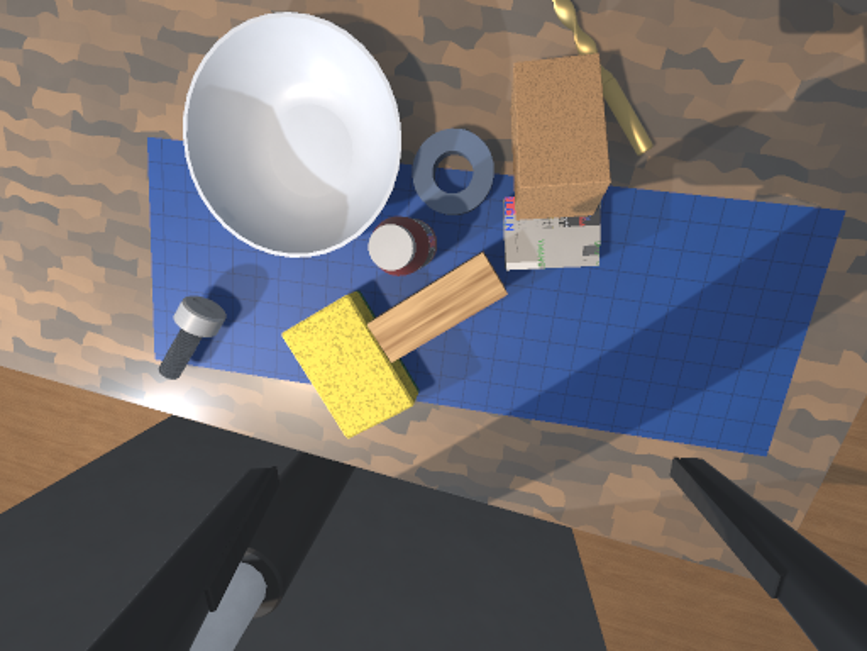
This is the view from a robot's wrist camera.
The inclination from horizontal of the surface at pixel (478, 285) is 0 degrees.
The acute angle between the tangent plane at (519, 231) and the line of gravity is 90 degrees.
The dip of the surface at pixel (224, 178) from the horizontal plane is 50 degrees.
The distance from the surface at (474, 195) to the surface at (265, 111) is 7 inches.
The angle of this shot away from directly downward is 14 degrees.
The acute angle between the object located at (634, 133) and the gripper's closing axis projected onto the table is 57 degrees.
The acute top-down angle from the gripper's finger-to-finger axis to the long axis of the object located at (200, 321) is 53 degrees.
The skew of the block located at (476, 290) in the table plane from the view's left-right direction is 32 degrees.
